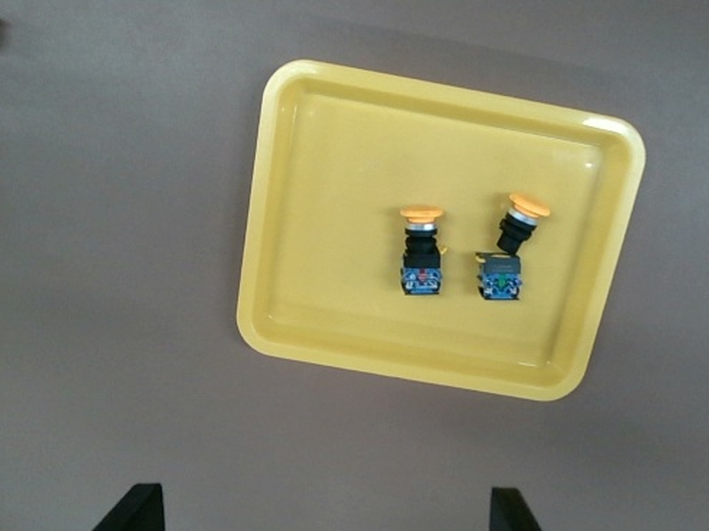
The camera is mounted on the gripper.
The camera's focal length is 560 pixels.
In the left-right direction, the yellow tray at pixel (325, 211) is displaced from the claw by 0.027 m left.
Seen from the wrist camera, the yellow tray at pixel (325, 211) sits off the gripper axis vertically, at 0.099 m up.
